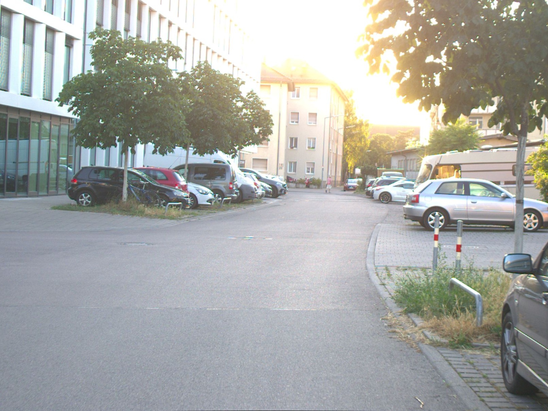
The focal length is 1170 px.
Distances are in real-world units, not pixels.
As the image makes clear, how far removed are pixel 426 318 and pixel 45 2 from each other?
3555 centimetres

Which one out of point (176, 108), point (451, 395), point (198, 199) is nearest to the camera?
point (451, 395)

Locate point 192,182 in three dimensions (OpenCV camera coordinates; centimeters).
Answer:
(-297, -84, 4297)

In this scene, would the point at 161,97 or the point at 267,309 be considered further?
the point at 161,97

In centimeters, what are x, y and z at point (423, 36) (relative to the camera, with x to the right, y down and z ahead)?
(144, -161, 1127)

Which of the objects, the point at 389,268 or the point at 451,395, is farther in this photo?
the point at 389,268

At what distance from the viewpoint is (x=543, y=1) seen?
37.6ft

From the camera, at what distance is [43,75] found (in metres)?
45.3

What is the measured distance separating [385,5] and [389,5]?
340 mm

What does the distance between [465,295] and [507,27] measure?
2.99 m

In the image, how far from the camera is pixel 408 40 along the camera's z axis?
11.5 metres

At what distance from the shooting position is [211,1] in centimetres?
7978

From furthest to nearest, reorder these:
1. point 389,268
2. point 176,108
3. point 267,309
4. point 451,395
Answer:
point 176,108
point 389,268
point 267,309
point 451,395

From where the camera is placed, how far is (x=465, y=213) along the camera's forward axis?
3174cm

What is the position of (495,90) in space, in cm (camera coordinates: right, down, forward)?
(221, -114, 1177)

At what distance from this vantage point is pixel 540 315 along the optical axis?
24.4ft

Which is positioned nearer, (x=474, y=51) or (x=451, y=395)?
(x=451, y=395)

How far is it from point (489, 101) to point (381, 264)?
9.92 m

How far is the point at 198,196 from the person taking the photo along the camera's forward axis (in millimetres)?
43569

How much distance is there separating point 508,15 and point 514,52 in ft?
2.44

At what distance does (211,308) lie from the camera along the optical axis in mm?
14046

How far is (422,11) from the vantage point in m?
11.2

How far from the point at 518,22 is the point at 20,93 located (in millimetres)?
32526
